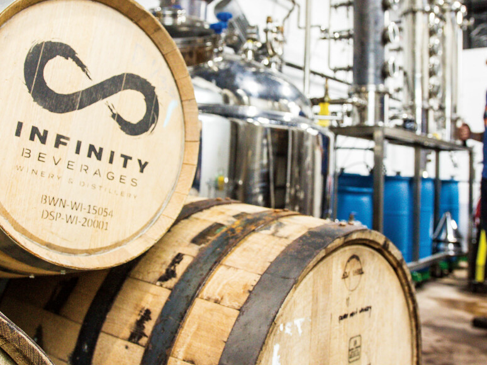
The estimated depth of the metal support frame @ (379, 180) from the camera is four hundred twenty-one centimetres.
